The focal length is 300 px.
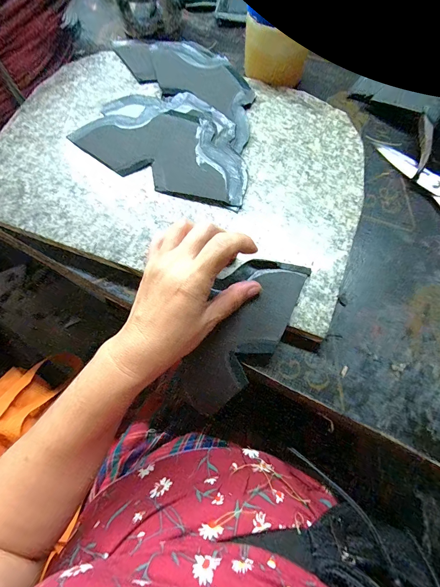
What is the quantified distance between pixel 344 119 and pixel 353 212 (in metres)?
0.121

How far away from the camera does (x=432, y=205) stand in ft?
1.030

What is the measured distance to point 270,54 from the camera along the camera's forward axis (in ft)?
1.115

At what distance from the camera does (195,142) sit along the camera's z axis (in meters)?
0.320

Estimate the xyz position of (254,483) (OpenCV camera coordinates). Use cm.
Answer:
(3.3, 17.9, 28.7)

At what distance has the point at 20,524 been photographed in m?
0.235

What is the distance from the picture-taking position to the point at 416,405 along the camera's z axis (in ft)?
0.827

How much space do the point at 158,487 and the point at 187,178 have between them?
0.308 meters

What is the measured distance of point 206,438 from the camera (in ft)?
1.143

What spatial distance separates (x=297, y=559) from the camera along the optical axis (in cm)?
24.7

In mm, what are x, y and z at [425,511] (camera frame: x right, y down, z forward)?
(555, 591, 822)

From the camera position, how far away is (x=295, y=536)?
0.257 metres

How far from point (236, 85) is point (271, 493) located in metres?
0.431

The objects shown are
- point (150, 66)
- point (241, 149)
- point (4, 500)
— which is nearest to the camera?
point (4, 500)

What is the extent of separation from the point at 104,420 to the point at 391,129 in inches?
16.83

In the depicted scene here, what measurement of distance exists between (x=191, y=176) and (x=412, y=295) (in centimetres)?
24.4

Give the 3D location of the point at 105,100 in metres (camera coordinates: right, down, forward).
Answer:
(-0.137, -0.230, 0.362)

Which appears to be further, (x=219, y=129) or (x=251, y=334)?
(x=219, y=129)

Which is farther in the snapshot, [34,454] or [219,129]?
[219,129]

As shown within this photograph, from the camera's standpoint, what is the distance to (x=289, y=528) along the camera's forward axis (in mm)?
261

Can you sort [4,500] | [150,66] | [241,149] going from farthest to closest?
1. [150,66]
2. [241,149]
3. [4,500]

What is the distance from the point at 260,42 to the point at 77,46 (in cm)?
25.7

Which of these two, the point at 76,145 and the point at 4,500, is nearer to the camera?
the point at 4,500
